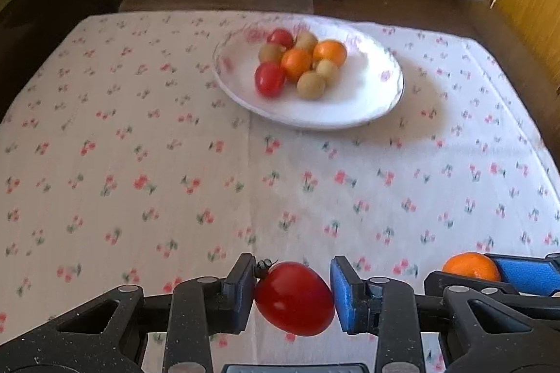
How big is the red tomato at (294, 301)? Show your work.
True size ~ 2.7 cm
Endpoints: (274, 325), (318, 275)
Apparent size = sqrt((318 - 274)**2 + (325 - 275)**2) = 67 px
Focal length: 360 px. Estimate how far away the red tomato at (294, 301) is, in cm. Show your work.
Distance = focal length * true size / apparent size = 360 * 2.7 / 67 = 14.5 cm
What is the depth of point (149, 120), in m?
0.31
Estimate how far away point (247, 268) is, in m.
0.13
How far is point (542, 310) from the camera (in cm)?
9.6
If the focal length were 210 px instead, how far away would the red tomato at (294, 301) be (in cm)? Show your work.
Distance = focal length * true size / apparent size = 210 * 2.7 / 67 = 8.5 cm
